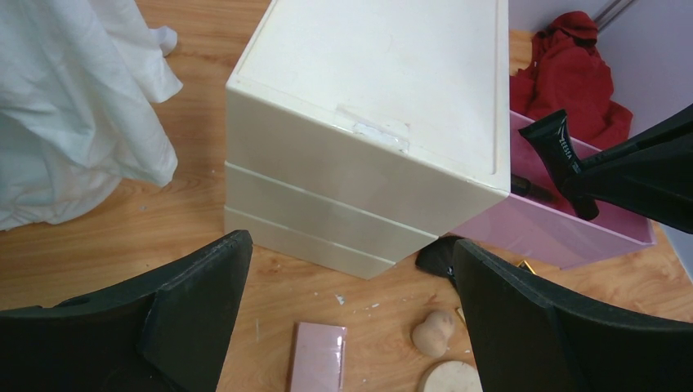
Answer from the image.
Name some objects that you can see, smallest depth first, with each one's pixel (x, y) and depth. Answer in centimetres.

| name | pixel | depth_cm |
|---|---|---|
| white cloth | [79, 79] | 17.8 |
| white box | [393, 114] | 20.5 |
| black plastic object | [650, 175] | 21.3 |
| pink rectangular block | [319, 352] | 35.5 |
| beige round object | [431, 337] | 37.4 |
| black plastic object | [435, 258] | 44.2 |
| red cloth | [566, 70] | 66.2 |

